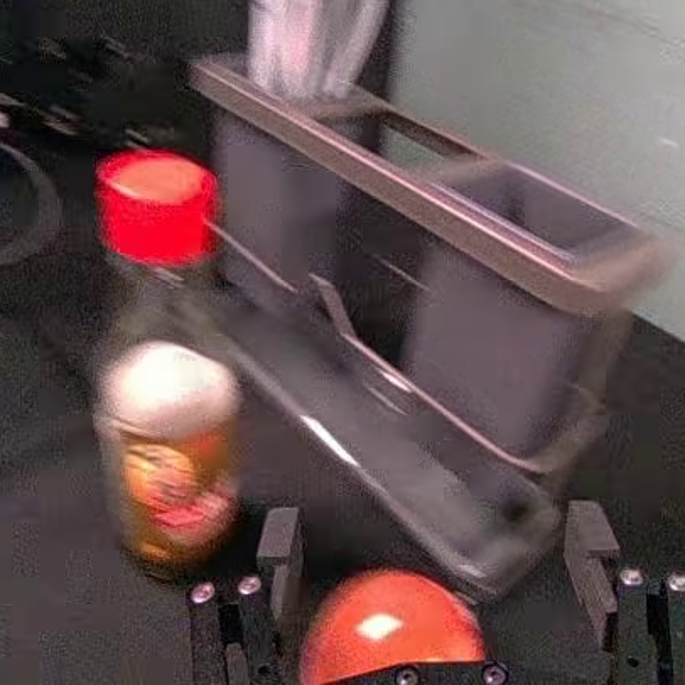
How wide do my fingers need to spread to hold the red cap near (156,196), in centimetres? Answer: I'd estimate 3.3cm.
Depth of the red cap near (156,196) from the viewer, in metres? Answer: I'd estimate 0.191m.
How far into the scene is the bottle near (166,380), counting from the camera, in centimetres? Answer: 21.8cm, roughly.
